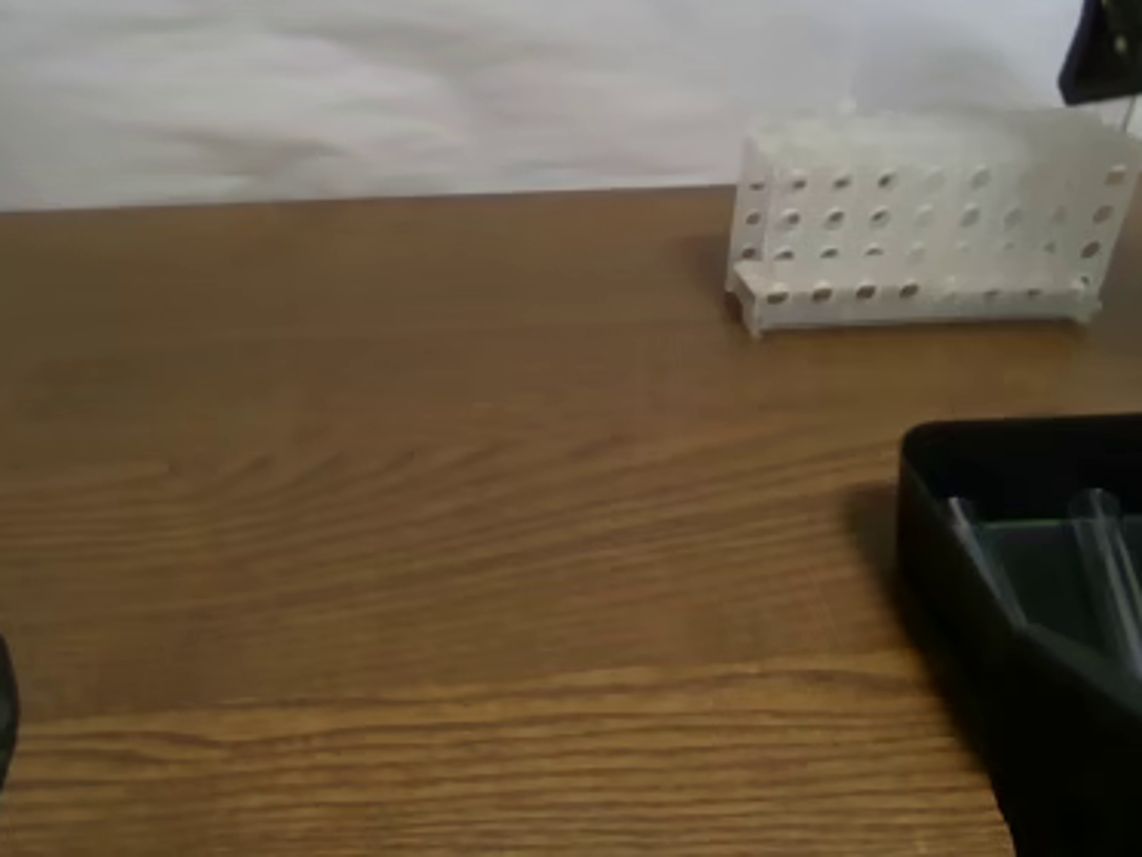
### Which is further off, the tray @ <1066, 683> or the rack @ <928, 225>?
the rack

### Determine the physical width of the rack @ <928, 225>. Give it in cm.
10.1cm

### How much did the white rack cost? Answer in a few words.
Can't tell from the photo.

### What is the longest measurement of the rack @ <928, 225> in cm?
19.1cm

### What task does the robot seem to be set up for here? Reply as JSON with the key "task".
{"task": "moving clear tubes from the black container to the white rack"}

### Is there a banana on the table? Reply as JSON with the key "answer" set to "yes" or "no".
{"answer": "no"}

